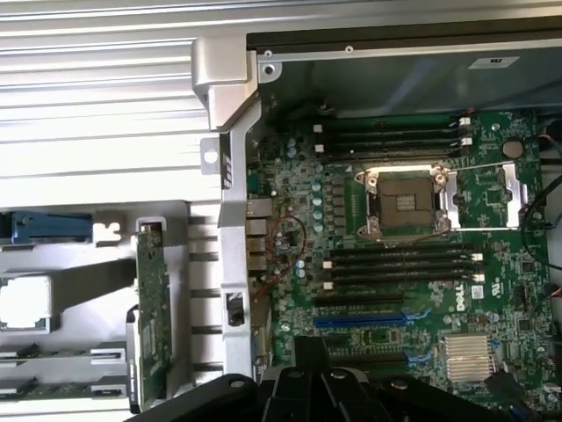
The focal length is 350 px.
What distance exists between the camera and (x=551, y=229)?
0.354 m

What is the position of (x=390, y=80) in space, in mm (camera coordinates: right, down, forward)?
(85, -105, 267)

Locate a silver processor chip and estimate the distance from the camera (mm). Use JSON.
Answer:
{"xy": [22, 304], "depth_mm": 233}

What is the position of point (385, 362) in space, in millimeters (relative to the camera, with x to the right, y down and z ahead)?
(107, 149, 346)

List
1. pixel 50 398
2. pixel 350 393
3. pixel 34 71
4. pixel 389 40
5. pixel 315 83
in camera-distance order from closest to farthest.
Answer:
pixel 350 393 < pixel 389 40 < pixel 315 83 < pixel 50 398 < pixel 34 71

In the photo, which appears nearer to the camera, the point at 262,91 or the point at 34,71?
the point at 262,91

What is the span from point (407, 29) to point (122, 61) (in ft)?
1.054

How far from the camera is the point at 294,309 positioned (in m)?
0.356

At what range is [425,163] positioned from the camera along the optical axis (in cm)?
35.9

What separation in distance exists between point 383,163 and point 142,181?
0.862 ft

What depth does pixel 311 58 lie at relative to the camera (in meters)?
0.212

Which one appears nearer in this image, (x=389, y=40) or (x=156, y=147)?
(x=389, y=40)

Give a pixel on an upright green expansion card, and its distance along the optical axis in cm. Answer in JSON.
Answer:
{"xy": [154, 316], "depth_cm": 31.6}

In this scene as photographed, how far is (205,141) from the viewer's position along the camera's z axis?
0.226 m

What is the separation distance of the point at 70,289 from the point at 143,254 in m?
0.062

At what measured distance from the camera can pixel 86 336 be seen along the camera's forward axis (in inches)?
14.52

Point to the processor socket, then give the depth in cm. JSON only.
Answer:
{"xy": [404, 203], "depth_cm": 35.7}

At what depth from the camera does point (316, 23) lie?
38.5cm

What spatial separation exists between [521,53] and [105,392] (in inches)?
17.86

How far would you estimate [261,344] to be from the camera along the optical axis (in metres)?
0.247
